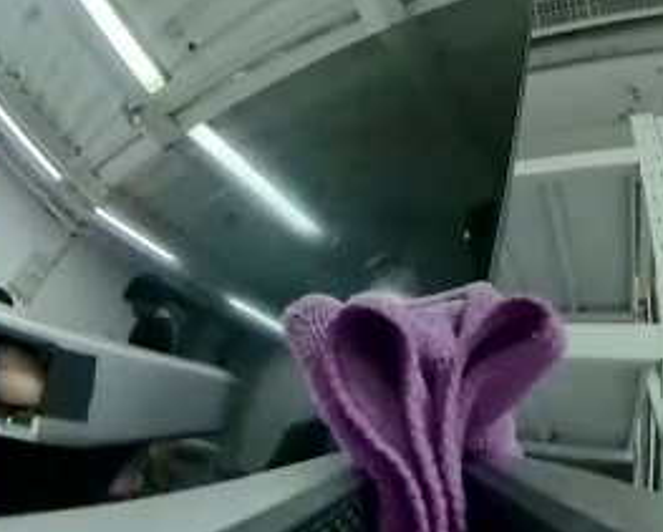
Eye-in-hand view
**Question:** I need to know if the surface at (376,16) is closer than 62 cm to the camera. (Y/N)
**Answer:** N.

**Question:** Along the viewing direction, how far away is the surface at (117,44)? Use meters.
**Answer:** 1.808 m.

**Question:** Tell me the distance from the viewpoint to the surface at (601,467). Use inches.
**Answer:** 28.6 in.

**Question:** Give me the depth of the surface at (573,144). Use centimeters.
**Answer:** 124.5 cm.

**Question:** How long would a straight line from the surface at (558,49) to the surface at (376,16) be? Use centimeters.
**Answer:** 70.2 cm.

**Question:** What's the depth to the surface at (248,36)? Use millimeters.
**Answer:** 1928 mm.

